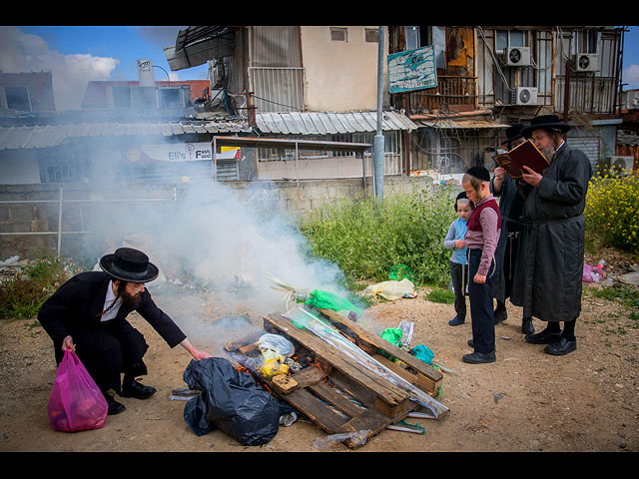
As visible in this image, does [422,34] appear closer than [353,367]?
No

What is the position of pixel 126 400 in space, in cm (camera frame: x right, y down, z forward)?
(-165, 138, 355)

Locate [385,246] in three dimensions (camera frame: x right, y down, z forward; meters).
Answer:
(1.14, 0.13, 7.15)

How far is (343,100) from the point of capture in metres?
14.5

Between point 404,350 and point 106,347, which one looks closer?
point 106,347

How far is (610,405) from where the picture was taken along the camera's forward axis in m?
3.29

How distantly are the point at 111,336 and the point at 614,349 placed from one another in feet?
15.8

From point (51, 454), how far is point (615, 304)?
6.49 metres

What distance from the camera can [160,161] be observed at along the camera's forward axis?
11.6 m

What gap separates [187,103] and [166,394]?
703 inches

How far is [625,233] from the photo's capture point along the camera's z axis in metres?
7.23

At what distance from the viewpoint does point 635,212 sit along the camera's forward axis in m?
7.10

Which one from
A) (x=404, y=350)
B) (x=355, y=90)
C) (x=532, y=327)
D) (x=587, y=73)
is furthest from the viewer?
(x=587, y=73)

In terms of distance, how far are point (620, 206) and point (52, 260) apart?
402 inches

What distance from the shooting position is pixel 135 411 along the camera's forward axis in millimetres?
3350

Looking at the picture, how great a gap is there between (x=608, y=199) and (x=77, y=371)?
8.52 metres

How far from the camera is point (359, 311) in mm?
4977

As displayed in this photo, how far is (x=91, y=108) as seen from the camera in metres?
11.5

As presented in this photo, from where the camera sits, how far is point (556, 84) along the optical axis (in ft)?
57.1

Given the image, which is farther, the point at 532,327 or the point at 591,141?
the point at 591,141

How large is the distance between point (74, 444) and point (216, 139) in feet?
24.0

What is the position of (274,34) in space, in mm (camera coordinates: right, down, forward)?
(-1475, -6660, 13461)

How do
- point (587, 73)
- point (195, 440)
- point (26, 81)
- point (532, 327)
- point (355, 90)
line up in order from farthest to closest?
point (587, 73) → point (355, 90) → point (26, 81) → point (532, 327) → point (195, 440)
